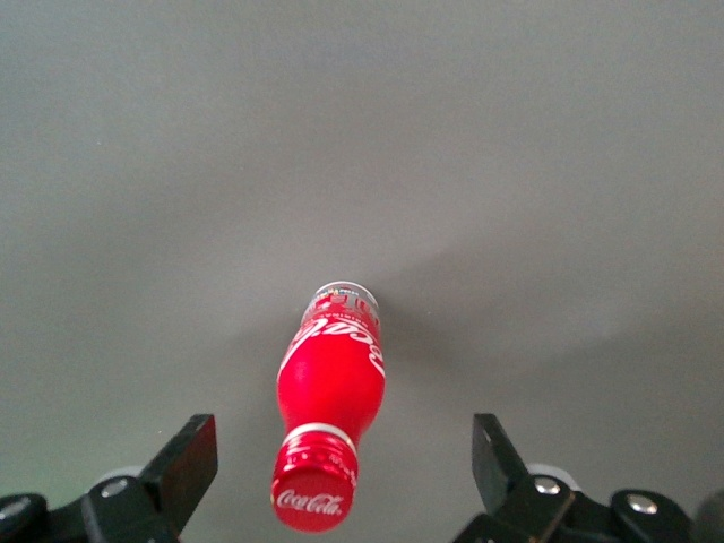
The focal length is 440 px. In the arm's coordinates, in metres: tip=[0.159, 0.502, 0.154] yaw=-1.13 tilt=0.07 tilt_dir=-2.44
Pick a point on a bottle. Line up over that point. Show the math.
Bottle: pixel (330, 390)
Where the gripper would land: (339, 421)
Offset right in the image ~ -0.004 m
Offset up in the image ~ 0.005 m
Image right, in the arm's axes = (cos(yaw), sin(yaw)) = (cos(-1.13), sin(-1.13)) = (0.427, -0.904)
Image up, in the arm's axes = (-sin(yaw), cos(yaw)) = (0.904, 0.427)
Move = offset right * image right + offset up * image up = -0.004 * (0.427, -0.904) + 0.005 * (0.904, 0.427) = (0.003, 0.006) m
Target = tip + move = (0.159, 0.502) + (0.003, 0.006) = (0.162, 0.508) m
Distance to move = sqrt(0.003**2 + 0.006**2) = 0.007 m
Lined up already (within 0.02 m)? 0.007 < 0.02, so yes
